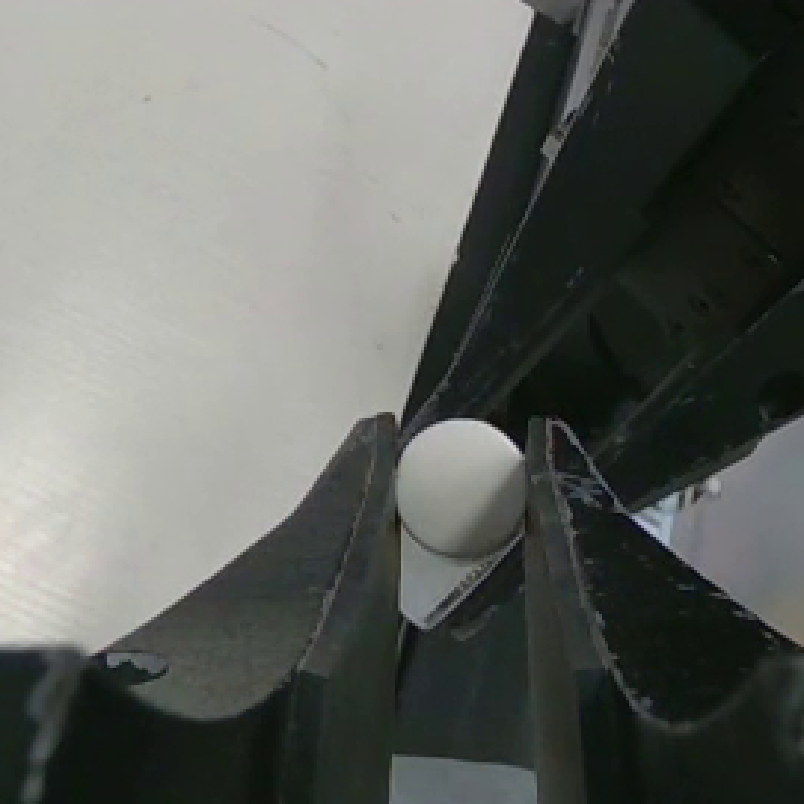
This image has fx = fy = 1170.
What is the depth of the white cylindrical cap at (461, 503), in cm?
13.1
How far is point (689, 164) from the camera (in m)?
0.191
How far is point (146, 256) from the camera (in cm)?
54.6
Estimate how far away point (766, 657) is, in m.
0.077
